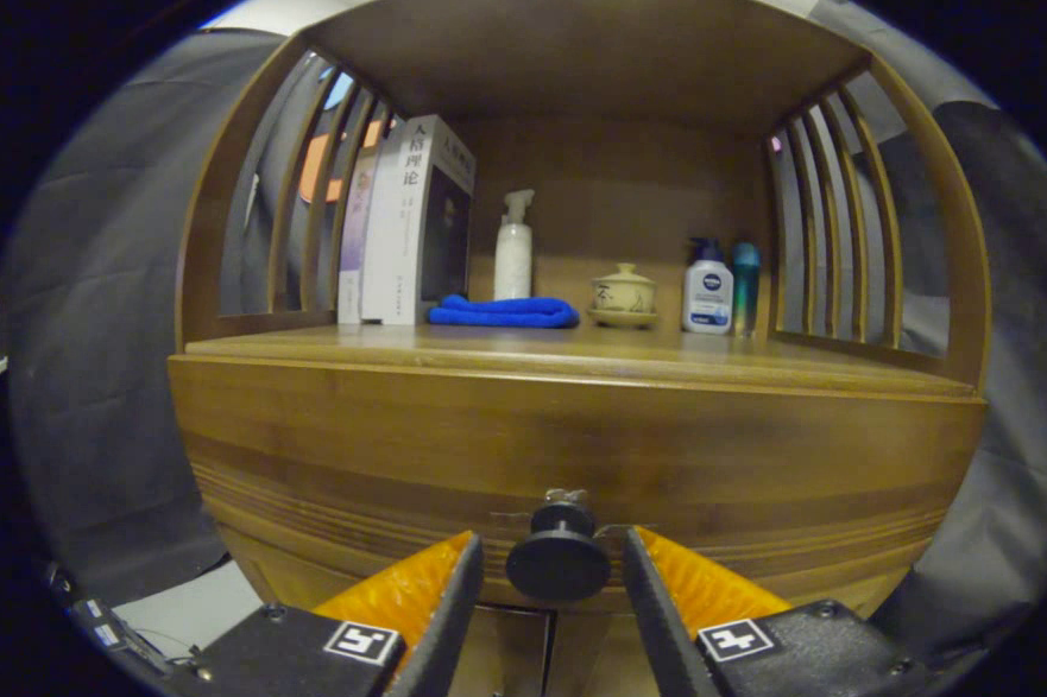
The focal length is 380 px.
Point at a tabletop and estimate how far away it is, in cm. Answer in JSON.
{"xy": [544, 355], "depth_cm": 16.1}
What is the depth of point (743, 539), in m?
0.153
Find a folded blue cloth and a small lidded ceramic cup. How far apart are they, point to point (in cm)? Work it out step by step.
Folded blue cloth: at (502, 310), depth ≈ 34.5 cm
Small lidded ceramic cup: at (623, 295), depth ≈ 39.7 cm
Offset in the image plane ≈ 12.6 cm
Depth offset = 39.7 − 34.5 = 5.2 cm
Total distance = √(offset in the image plane² + depth offset²) = √(12.6² + 5.2²) = 13.6 cm
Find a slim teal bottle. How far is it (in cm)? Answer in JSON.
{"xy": [745, 285], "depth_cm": 43.9}
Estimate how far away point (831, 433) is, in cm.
14.1
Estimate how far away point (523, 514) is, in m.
0.159
